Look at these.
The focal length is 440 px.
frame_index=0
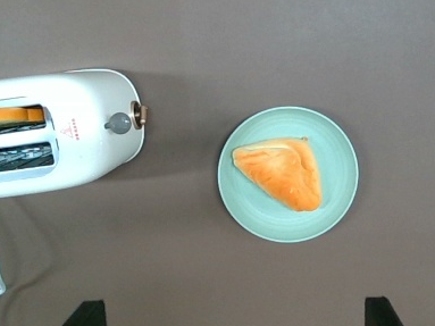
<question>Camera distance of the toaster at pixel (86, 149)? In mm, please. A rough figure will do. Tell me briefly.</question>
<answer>About 496mm.</answer>
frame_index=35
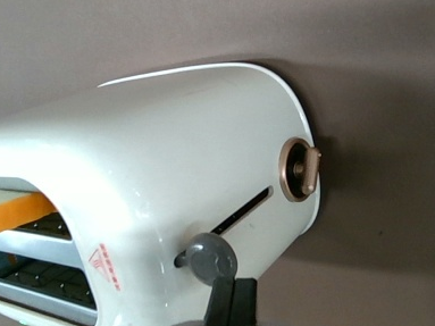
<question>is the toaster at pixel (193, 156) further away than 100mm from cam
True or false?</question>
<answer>True.</answer>
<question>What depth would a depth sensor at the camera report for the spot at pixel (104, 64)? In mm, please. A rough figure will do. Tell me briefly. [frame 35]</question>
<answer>Around 406mm.</answer>
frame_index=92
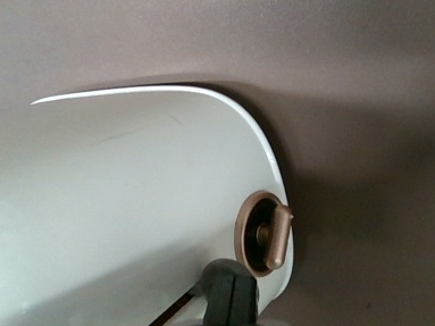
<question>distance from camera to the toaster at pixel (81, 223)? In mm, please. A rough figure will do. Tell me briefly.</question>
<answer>The camera is 150mm from the toaster at pixel (81, 223).</answer>
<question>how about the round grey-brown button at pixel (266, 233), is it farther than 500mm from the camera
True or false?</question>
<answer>False.</answer>
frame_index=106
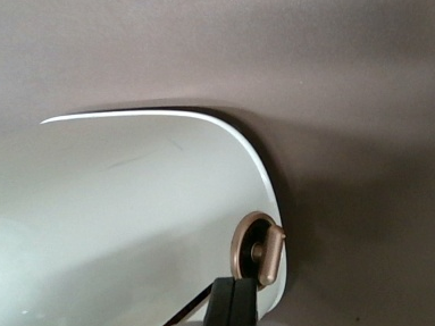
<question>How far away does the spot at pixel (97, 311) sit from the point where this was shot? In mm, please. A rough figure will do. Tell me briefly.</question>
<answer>It's roughly 160mm from the lens.</answer>
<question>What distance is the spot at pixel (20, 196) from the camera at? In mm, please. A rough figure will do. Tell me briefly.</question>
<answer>It's 179mm away.</answer>
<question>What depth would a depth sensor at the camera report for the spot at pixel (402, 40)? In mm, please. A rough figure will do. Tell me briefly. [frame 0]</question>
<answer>I'd estimate 582mm.</answer>
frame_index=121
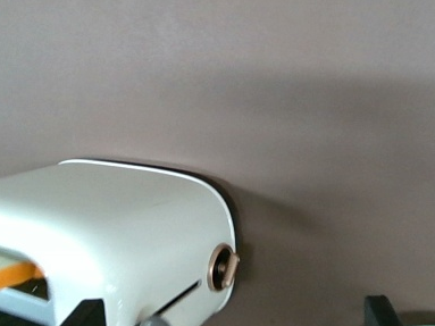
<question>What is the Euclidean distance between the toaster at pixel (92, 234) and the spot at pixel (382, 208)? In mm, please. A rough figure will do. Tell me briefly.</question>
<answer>Approximately 216mm.</answer>
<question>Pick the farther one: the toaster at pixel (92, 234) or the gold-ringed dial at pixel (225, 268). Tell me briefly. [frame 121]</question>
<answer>The gold-ringed dial, by depth.</answer>
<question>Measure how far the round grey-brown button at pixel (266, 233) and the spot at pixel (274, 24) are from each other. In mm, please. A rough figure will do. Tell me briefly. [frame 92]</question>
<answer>102mm or so.</answer>
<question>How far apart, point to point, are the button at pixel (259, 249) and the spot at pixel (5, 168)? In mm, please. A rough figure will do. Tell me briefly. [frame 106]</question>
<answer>It's about 125mm.</answer>
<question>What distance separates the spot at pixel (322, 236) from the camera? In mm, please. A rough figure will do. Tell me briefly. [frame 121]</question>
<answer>Roughly 369mm.</answer>
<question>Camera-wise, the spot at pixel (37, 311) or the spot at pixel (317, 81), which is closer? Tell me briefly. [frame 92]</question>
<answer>The spot at pixel (37, 311) is in front.</answer>
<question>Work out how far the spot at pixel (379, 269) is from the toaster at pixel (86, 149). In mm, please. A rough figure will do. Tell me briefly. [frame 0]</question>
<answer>approx 462mm</answer>
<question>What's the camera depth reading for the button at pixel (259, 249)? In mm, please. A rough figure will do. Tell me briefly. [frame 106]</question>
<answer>Depth: 223mm.</answer>
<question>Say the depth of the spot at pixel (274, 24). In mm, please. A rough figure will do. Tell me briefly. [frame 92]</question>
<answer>211mm or so.</answer>
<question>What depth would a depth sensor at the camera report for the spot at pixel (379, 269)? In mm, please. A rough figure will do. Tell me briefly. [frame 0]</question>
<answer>658mm from the camera.</answer>
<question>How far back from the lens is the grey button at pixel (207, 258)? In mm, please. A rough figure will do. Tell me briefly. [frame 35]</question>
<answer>Looks like 184mm.</answer>
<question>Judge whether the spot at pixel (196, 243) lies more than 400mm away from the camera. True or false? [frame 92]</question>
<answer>False.</answer>
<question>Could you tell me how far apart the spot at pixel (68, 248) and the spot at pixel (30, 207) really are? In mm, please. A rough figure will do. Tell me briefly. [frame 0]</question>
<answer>About 85mm.</answer>
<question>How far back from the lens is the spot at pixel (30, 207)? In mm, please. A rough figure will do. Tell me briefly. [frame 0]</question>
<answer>The spot at pixel (30, 207) sits about 699mm away.</answer>
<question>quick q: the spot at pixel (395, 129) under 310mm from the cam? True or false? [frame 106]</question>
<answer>True.</answer>
